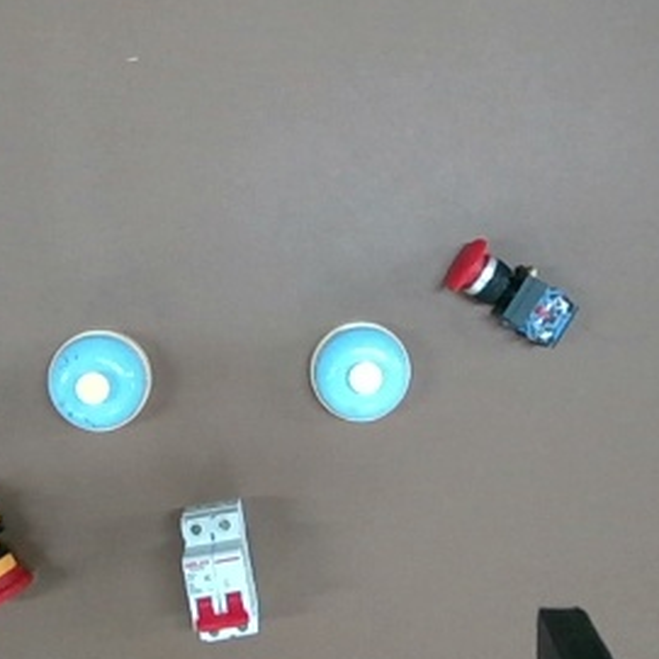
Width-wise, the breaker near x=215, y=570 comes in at 0.04 meters.
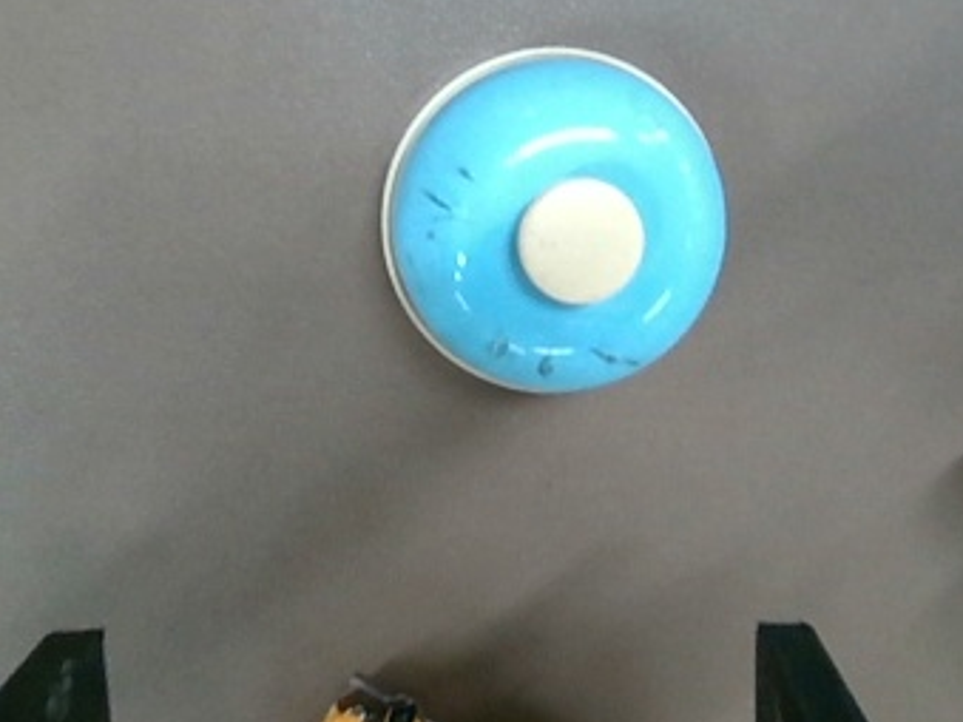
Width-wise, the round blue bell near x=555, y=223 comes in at 0.06 meters.
